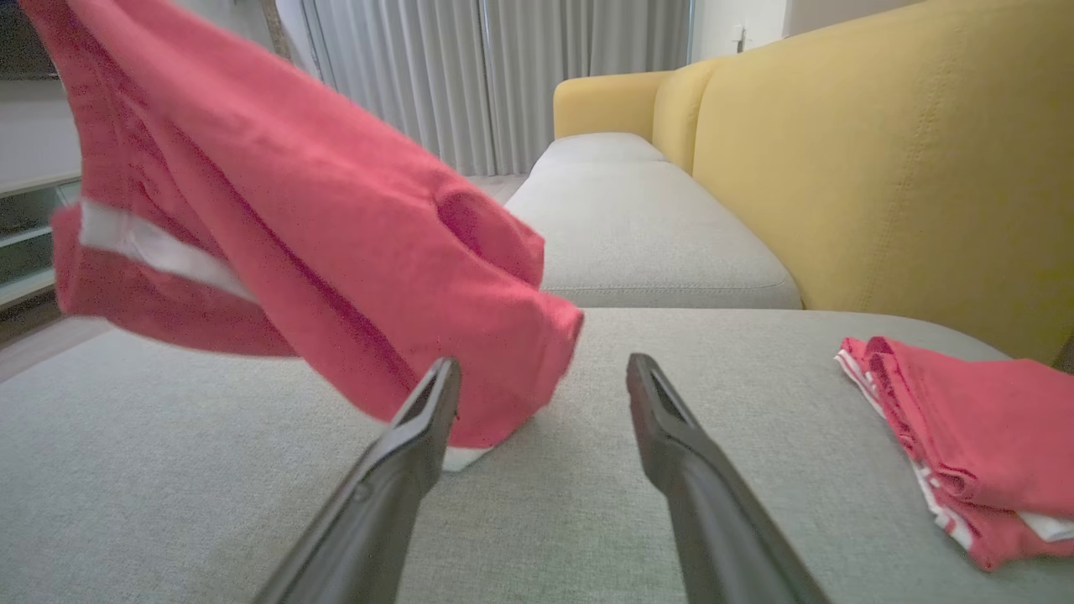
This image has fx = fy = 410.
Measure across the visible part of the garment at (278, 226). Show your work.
Physical size ≈ 15.6 cm
Endpoints: (230, 354), (331, 90)
Size in pixels = sqrt((331 - 230)^2 + (354 - 90)^2) = 283 px
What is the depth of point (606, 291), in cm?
60.3
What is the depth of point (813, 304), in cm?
60.1
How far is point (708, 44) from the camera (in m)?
2.389
